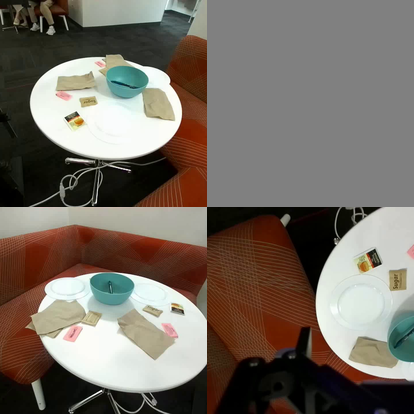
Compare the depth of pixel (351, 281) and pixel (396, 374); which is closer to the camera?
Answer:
Should be pixel (351, 281).
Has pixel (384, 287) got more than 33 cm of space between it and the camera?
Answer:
Yes.
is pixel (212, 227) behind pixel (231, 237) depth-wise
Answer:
Yes.
